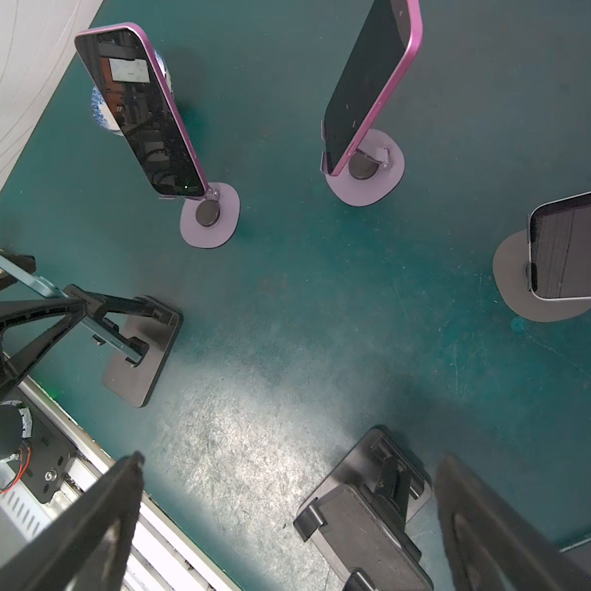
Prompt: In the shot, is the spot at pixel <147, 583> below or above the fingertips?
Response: In the shot, the spot at pixel <147, 583> is below the fingertips.

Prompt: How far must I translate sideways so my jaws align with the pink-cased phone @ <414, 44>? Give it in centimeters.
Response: About 8 centimeters to the right, I think.

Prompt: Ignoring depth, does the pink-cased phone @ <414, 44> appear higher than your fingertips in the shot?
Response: Yes.

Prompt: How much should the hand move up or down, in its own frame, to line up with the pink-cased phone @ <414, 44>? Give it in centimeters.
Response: The gripper should go 12 centimeters up.

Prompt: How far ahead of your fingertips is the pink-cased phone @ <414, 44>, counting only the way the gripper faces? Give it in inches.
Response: The pink-cased phone @ <414, 44> is 7 inches ahead.

